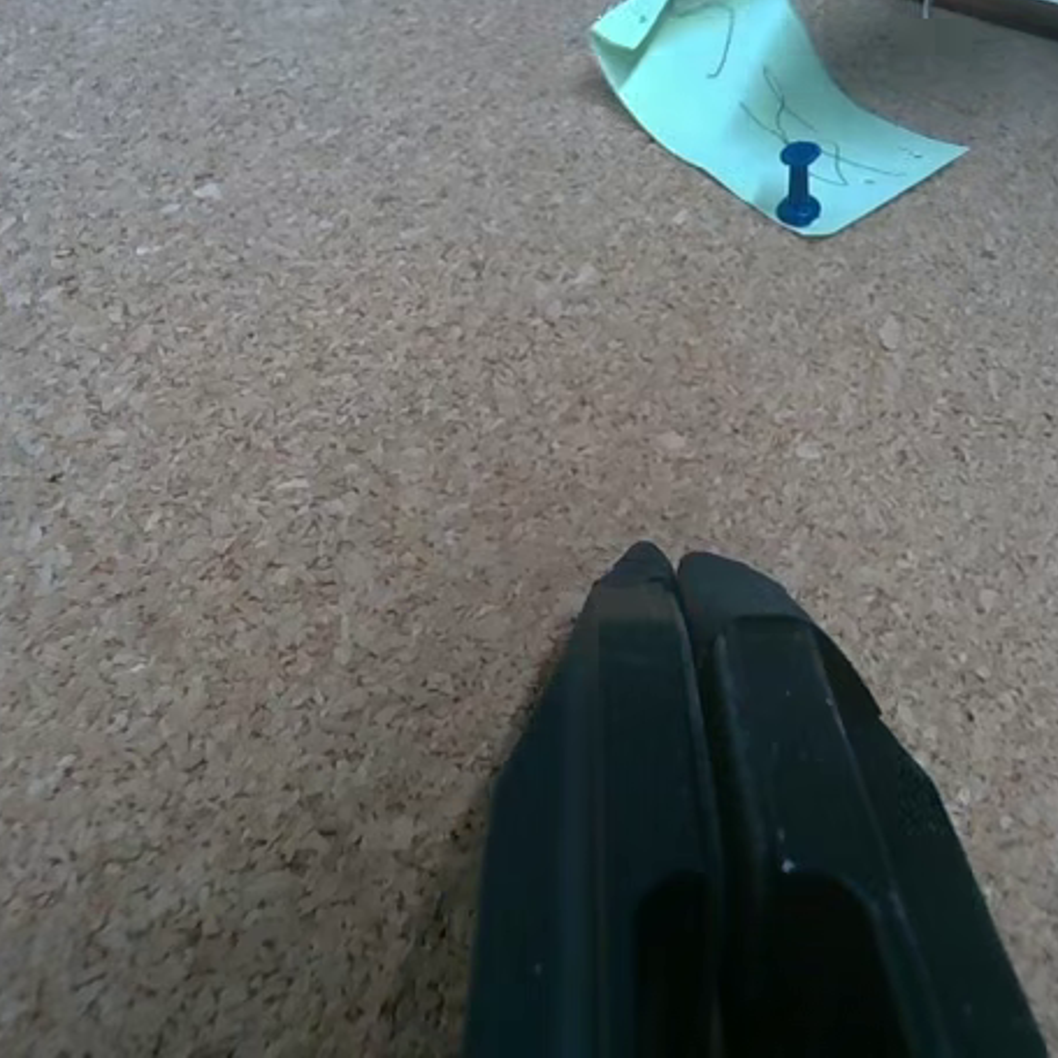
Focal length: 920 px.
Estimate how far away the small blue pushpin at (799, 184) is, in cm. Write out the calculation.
True size ≈ 1.4 cm
Edge pixels: (799, 142), (799, 226)
Size in pixels = 226 − 142 = 84 px
Depth = focal length × true size ÷ size in pixels = 920 × 1.4 ÷ 84 = 15.3 cm
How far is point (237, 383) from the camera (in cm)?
11.8
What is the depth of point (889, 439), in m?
0.129
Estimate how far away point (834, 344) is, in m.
0.140
